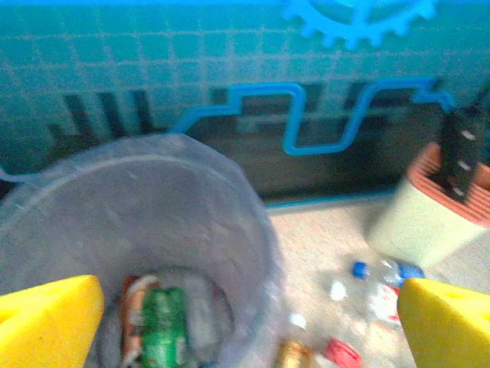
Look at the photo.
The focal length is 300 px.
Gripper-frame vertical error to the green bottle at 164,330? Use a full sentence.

In the tool frame, the vertical correction needed to align with the green bottle at 164,330 is 30.8 centimetres down.

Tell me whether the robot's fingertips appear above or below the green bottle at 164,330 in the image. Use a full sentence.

The robot's fingertips appear above the green bottle at 164,330 in the image.

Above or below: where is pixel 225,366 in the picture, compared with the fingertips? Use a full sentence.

Pixel 225,366 appears below the fingertips in the picture.

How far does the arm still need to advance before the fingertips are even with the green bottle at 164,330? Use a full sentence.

Along the tool axis, the green bottle at 164,330 sits beyond the tool tip by 21.3 centimetres.

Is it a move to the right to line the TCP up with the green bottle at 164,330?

no

